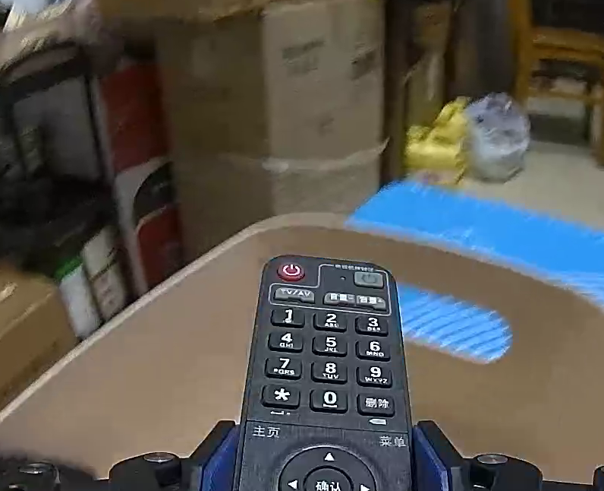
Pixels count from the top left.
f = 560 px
Depth estimate for pixel [247, 30], please.
1: 37.6 cm
2: 82.2 cm
-> 2
Pixel [352, 482] vs pixel [234, 137], which is nearer the lens?
1: pixel [352, 482]
2: pixel [234, 137]
-> 1
the depth at pixel [513, 29]?
1: 31.1 cm
2: 55.0 cm
3: 171.8 cm
4: 97.2 cm
-> 3
From pixel [297, 81], how far is pixel [6, 172]?
1: 37.9 cm
2: 86.9 cm
3: 57.4 cm
4: 25.1 cm
-> 3
How far is pixel [6, 172] from where the picture was taken?
1: 98.1 cm
2: 48.2 cm
-> 1
Depth reading at pixel [297, 81]?
1: 91.0 cm
2: 53.8 cm
-> 1
